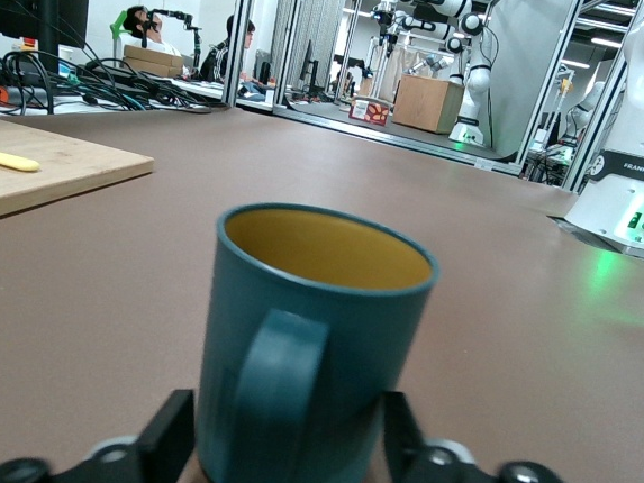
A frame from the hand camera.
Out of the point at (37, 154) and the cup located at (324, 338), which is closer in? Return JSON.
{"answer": "cup located at (324, 338)"}
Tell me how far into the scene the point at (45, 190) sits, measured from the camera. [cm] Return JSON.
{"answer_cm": 36.7}
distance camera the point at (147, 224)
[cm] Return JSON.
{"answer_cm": 37.8}
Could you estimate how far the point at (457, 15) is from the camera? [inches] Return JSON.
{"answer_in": 89.8}
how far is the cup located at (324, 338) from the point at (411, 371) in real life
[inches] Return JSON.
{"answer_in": 6.2}
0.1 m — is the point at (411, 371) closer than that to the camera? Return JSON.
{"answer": false}
